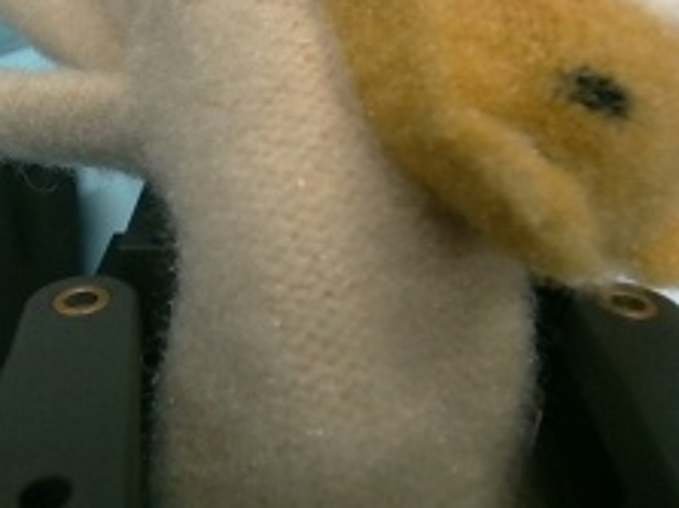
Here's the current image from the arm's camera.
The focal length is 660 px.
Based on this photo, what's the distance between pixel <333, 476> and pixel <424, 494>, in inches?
0.4 in
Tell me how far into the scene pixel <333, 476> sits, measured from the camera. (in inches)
2.6 in
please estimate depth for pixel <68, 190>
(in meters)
0.212 m
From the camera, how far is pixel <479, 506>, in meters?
0.074 m
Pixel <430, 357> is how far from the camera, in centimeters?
7.0 cm
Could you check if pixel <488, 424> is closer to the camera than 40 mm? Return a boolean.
false
